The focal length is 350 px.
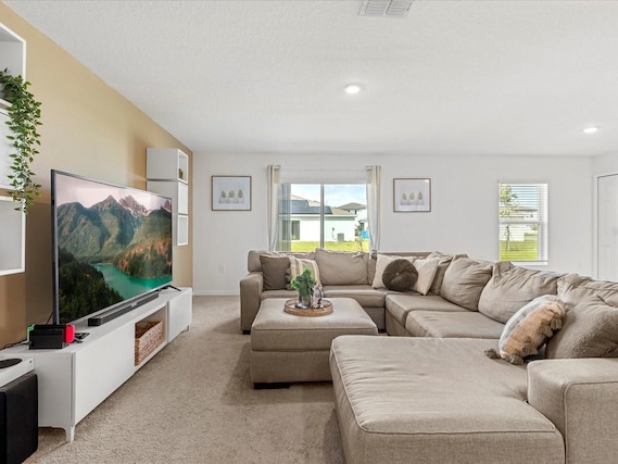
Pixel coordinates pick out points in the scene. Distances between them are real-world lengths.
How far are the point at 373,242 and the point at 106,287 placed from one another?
4169 millimetres

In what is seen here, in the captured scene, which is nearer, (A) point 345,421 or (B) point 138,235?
(A) point 345,421

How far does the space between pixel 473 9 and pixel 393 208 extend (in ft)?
13.2

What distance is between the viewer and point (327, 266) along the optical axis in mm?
4229

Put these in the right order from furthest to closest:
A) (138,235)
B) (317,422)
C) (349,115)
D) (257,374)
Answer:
(349,115)
(138,235)
(257,374)
(317,422)

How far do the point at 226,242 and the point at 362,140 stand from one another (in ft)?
8.81

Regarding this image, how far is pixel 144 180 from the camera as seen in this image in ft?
12.7

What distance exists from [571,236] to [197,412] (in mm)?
6638

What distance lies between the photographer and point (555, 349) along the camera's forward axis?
1.64 meters

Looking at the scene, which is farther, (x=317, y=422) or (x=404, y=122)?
(x=404, y=122)

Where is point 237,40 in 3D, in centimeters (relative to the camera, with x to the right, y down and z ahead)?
(-47, -126, 229)

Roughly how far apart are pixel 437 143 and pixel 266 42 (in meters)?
3.52

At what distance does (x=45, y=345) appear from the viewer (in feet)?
5.94

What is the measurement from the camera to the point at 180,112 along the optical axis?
12.2 feet

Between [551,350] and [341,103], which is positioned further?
[341,103]

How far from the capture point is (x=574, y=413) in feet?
3.89

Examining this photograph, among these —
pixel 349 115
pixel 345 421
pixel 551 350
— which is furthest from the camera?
pixel 349 115

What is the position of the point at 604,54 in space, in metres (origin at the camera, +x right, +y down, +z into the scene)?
(2.11, -1.26, 2.50)

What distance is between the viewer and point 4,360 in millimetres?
1719

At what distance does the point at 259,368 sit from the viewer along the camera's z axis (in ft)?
7.75

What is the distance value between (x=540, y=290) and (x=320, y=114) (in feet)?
8.63

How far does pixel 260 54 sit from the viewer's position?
2468mm

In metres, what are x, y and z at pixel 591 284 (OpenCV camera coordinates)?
(1.55, 0.29, 1.92)
